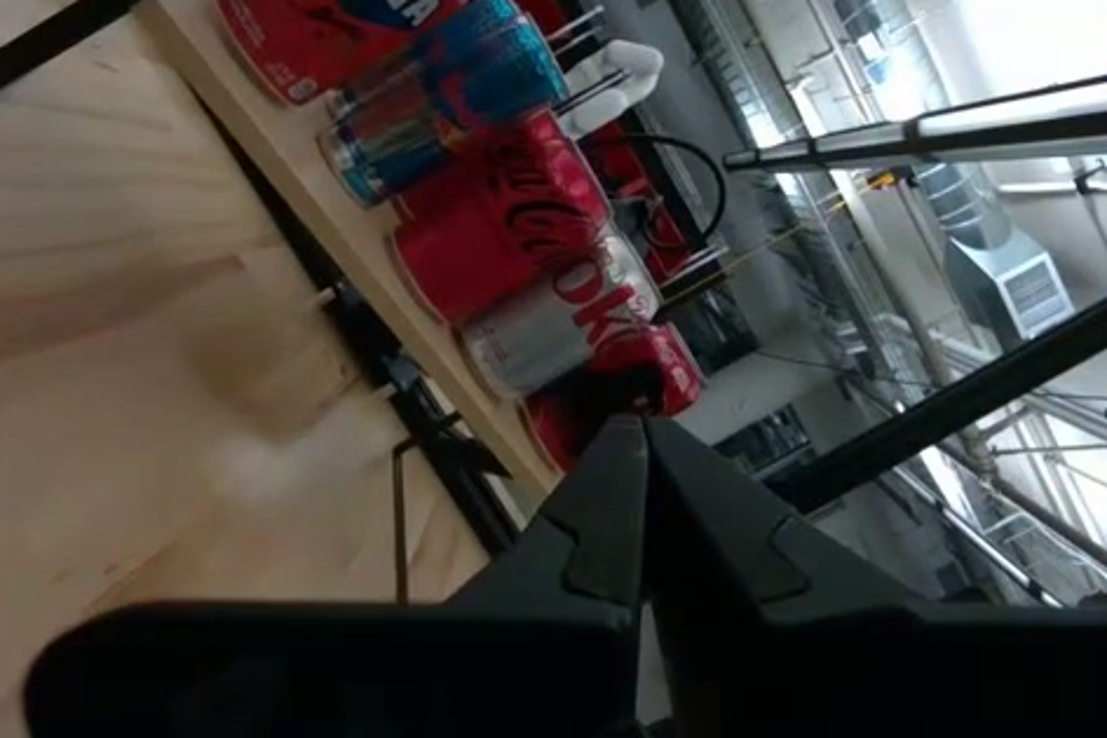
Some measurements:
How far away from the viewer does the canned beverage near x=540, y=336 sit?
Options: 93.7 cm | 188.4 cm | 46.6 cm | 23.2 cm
46.6 cm
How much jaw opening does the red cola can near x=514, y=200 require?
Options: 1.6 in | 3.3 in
3.3 in
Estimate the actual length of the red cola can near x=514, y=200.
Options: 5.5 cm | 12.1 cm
12.1 cm
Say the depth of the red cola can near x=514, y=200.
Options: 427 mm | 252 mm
427 mm
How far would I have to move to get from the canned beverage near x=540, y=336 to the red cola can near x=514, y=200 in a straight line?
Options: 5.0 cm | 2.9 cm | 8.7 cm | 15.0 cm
8.7 cm
